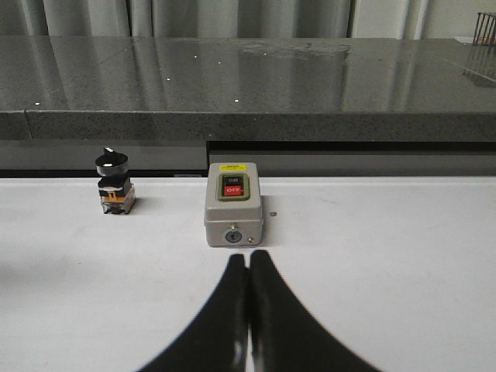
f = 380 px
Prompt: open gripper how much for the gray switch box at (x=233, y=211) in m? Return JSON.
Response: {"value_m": 0.056}

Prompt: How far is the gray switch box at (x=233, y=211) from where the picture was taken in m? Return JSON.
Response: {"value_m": 0.375}

